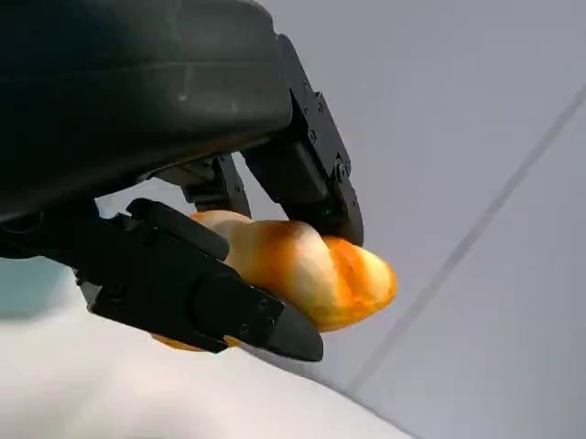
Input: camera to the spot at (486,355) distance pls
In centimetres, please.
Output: 44.8 cm.
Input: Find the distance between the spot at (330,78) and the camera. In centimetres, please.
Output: 42.2 cm.
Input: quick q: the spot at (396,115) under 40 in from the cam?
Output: Yes.
